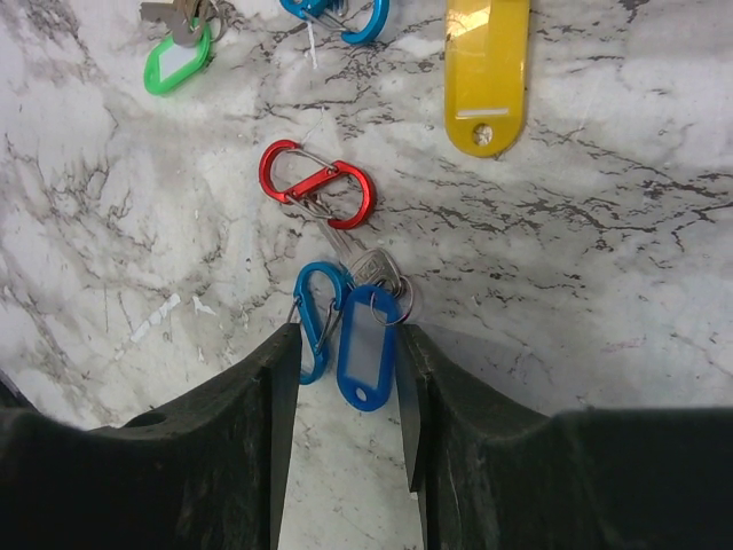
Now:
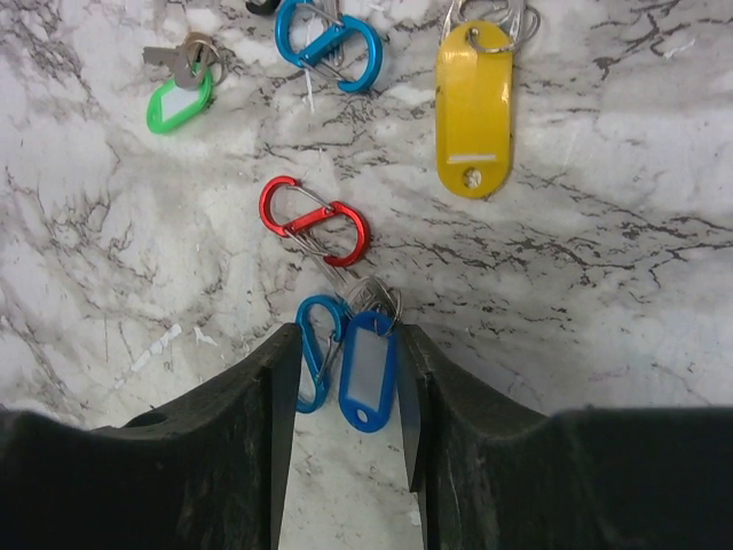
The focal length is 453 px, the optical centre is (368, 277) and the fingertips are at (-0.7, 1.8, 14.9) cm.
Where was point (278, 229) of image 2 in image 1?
[279, 196]
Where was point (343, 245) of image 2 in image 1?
[344, 209]
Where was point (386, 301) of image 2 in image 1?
[392, 276]
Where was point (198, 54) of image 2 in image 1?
[197, 8]
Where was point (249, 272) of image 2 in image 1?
[248, 239]
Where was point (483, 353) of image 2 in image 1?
[490, 322]
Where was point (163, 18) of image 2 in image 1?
out of view
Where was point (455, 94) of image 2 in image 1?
[466, 43]
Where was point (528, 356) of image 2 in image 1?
[537, 326]
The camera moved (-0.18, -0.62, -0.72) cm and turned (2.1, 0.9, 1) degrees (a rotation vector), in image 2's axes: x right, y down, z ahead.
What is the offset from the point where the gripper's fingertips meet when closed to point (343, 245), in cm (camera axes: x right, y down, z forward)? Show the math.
In image 1: (344, 209)
Lens distortion: small
Corrected for the turn = (344, 209) rotated by (-2.1, -0.9, -1) degrees = (336, 226)
Parallax in y = 226 − 245 = -19 px
Pixels from centre = 226 − 277 = -51 px
Depth = (focal length × move down − pixels from centre × move ahead) ÷ parallax = (453 × (-0.62) − (-51) × (-0.72)) ÷ (-19) = (-280.86 − 36.72) ÷ (-19) = -317.58 ÷ (-19) = 16.7 cm
Right of the camera = (x − centre x) × depth ÷ focal length = (343 − 368) × 16.7 ÷ 453 = -0.9 cm
Down from the camera = (y − centre y) × depth ÷ focal length = (245 − 277) × 16.7 ÷ 453 = -1.2 cm
Offset = (right, down, depth) − fingertips = (-0.9, -1.2, 16.7) − (-0.7, 1.8, 14.9) = (-0.2, -3.0, 1.8) cm
If I closed now, would that point be between the fingertips? no
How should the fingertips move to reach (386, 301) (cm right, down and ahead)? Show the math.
In image 1: (392, 276)
Lens distortion: small
Corrected for the turn = (392, 276) rotated by (-2.1, -0.9, -1) degrees = (385, 292)
Parallax in y = 292 − 301 = -9 px, too small to triangulate
Estimated depth ≈ 16.1 cm
Right of the camera = (x − centre x) × depth ÷ focal length = (386 − 368) × 16.1 ÷ 453 = 0.6 cm
Down from the camera = (y − centre y) × depth ÷ focal length = (301 − 277) × 16.1 ÷ 453 = 0.9 cm
Offset = (right, down, depth) − fingertips = (0.6, 0.9, 16.1) − (-0.7, 1.8, 14.9) = (1.3, -0.9, 1.2) cm
If I closed now, would that point be between the fingertips? maybe
